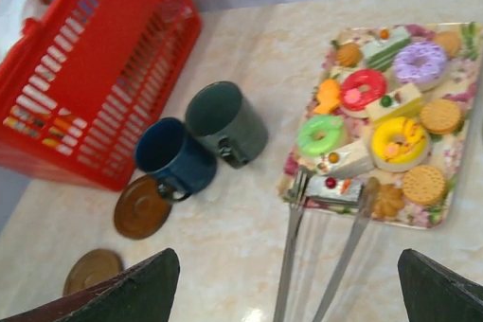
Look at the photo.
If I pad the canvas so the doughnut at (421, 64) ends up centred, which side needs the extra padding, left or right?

right

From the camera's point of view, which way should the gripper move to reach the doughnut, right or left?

right

